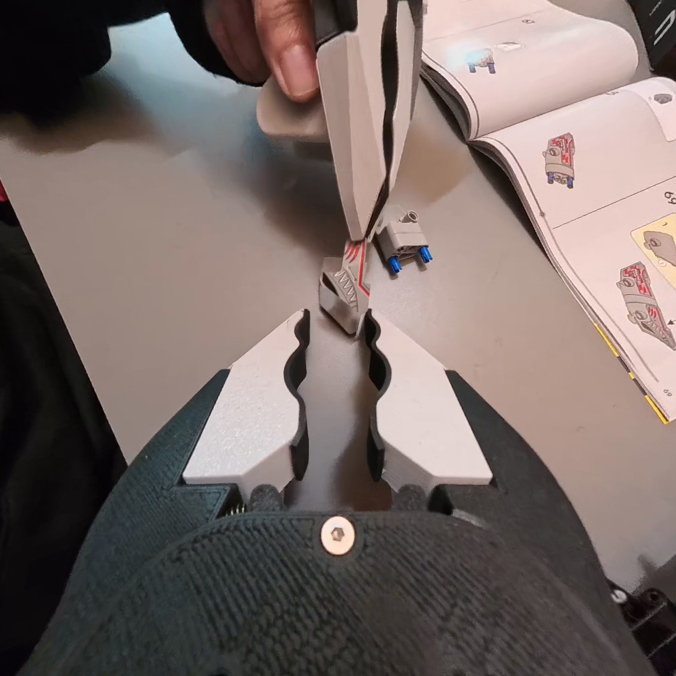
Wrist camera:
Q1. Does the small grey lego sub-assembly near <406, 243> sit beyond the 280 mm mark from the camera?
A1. Nope

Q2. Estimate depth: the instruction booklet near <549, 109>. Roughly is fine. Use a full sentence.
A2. Relative to the camera, the instruction booklet near <549, 109> sits at a depth of 192 mm.

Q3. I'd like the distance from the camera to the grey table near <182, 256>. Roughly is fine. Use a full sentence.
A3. Measured from the camera, the grey table near <182, 256> is 168 mm away.

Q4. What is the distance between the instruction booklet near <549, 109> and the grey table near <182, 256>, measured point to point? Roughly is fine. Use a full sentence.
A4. The distance of the instruction booklet near <549, 109> from the grey table near <182, 256> is about 259 mm.

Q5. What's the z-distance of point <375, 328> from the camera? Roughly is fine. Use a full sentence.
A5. Relative to the camera, point <375, 328> sits at a depth of 117 mm.

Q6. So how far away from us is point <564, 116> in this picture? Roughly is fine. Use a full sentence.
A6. Measured from the camera, point <564, 116> is 178 mm away.

